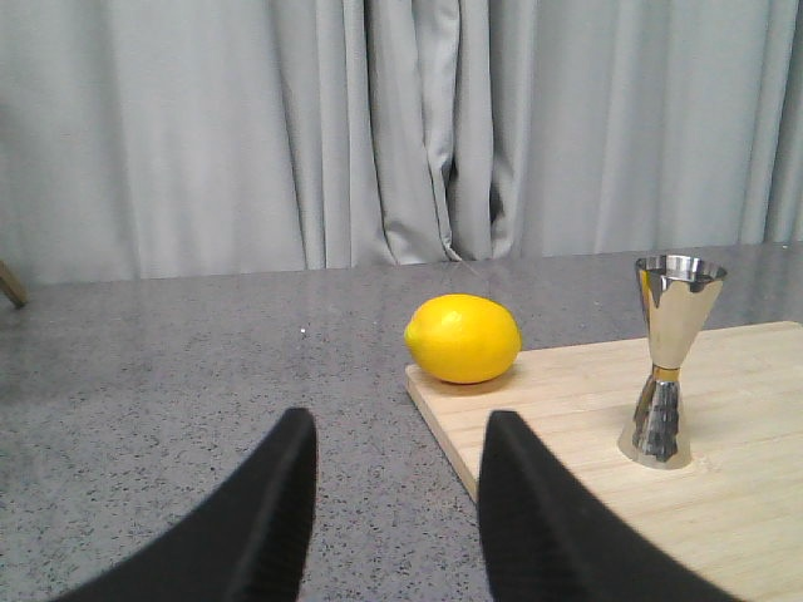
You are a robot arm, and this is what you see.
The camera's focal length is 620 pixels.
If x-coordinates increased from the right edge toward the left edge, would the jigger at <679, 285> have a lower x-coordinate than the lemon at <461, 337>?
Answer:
Yes.
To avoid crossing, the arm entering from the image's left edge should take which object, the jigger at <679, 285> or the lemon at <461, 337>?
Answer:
The lemon.
